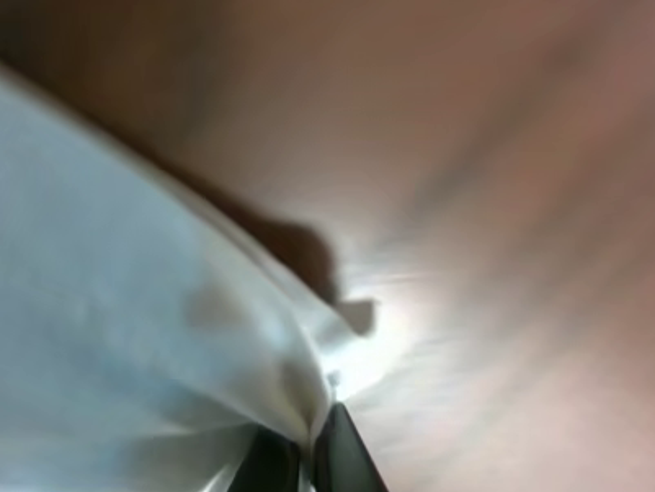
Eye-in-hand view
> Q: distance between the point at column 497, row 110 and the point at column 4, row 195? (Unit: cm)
~8.1 cm
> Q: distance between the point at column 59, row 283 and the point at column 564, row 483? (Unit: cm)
~13.1 cm
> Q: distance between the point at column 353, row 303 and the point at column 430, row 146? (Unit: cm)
~3.1 cm
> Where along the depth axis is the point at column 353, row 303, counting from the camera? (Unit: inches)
Its depth is about 3.8 in.
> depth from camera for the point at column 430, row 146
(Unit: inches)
About 3.7 in from the camera.
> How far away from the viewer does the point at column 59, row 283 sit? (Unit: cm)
Somewhere near 8.0 cm.
